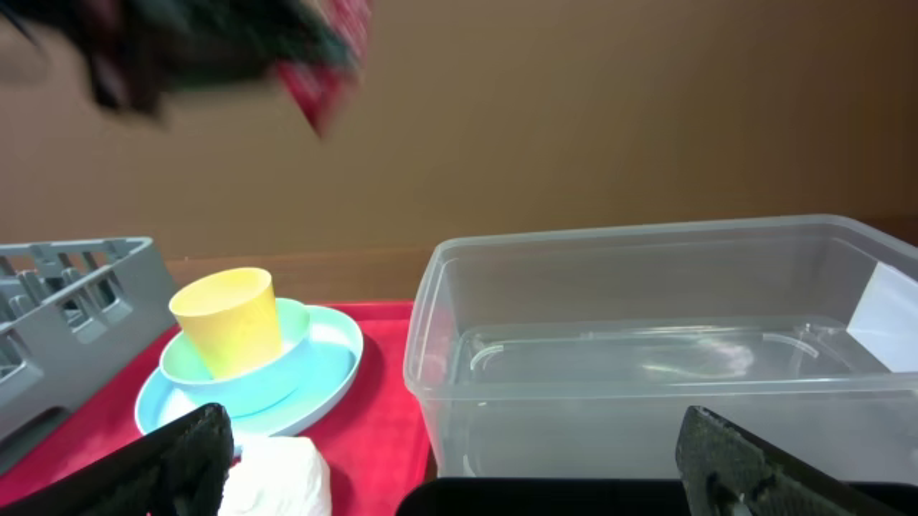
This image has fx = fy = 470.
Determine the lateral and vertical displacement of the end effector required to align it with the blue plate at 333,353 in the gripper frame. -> 10.8 centimetres to the left / 17.6 centimetres down
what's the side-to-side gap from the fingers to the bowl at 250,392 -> 15.1 centimetres to the left
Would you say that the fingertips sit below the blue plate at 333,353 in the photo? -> yes
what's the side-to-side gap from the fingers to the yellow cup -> 17.8 centimetres to the left
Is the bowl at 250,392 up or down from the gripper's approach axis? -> down
